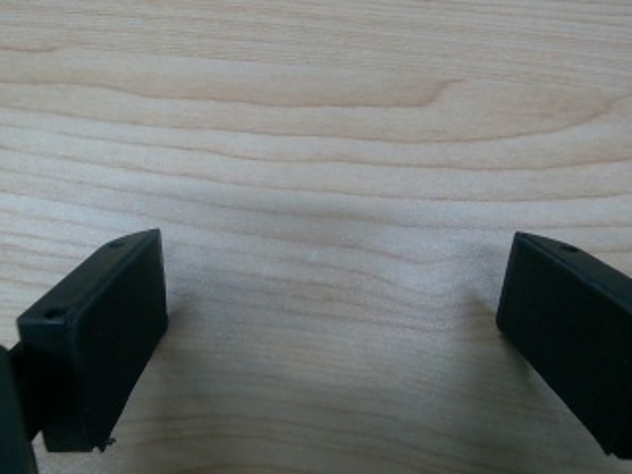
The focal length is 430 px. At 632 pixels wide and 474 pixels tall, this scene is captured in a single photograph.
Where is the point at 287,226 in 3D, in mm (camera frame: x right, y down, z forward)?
(-8, -3, 116)

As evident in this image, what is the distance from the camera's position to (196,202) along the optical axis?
0.386 feet

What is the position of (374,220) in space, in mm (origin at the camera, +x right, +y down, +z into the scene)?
(15, -5, 117)

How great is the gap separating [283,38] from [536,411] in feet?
0.432

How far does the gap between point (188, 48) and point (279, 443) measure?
12.5 cm

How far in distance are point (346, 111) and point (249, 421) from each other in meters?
0.091

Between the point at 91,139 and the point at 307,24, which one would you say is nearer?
the point at 91,139

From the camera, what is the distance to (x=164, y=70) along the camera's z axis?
138mm

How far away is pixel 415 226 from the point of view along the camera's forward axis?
0.383 feet

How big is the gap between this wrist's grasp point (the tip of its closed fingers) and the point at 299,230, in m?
0.011

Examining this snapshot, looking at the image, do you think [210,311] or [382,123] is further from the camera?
[382,123]

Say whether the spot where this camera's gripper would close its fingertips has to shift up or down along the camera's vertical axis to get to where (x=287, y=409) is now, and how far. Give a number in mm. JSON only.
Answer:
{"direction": "down", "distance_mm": 33}

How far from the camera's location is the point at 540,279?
0.082 m

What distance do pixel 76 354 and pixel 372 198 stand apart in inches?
3.27

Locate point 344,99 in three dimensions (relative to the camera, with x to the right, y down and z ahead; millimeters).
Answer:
(9, -43, 135)

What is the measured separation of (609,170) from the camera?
0.126 meters

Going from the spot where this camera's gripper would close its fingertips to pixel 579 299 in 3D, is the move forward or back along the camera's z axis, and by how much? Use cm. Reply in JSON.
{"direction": "back", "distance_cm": 4.0}

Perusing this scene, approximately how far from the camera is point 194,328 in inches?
4.08

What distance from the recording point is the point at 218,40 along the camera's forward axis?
0.144 meters

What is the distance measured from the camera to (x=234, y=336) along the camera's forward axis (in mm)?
103

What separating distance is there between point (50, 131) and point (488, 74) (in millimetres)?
139

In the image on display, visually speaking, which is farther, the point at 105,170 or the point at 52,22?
the point at 52,22

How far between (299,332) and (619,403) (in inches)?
2.44

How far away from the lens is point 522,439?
0.318 ft

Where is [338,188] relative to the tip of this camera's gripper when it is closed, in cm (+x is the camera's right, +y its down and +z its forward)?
(0.4, -2.0, 0.8)
